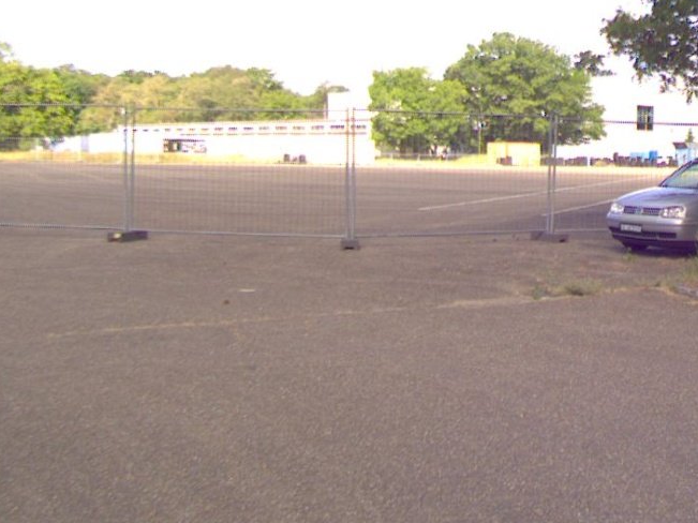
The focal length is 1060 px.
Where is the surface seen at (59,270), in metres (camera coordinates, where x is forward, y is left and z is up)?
(12.97, 3.23, -0.07)

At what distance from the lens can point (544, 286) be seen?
1185 centimetres

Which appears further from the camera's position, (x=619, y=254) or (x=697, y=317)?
(x=619, y=254)

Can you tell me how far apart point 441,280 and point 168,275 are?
3.03 m

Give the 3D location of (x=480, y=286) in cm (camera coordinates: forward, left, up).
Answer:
(1185, -148, -27)

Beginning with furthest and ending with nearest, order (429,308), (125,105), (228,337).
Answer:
(125,105), (429,308), (228,337)

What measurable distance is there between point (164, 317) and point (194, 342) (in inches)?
47.1

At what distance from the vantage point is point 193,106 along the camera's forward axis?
1639cm

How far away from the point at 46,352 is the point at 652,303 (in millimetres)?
5618

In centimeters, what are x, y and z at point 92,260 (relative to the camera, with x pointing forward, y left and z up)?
(1397, 309, 4)

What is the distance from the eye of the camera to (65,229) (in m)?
18.3

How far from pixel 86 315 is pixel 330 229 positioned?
9.06 metres

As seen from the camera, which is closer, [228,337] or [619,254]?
[228,337]

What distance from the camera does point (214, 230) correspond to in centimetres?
1837

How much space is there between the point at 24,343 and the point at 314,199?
1985 cm

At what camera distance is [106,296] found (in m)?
10.9

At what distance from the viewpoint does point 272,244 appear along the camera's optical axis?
623 inches

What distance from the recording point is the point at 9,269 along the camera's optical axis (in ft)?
43.2

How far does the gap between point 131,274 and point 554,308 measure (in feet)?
16.5

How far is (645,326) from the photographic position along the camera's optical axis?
8.90 m

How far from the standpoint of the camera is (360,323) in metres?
9.30

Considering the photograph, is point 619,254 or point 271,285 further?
point 619,254

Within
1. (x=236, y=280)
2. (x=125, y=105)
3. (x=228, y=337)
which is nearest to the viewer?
(x=228, y=337)
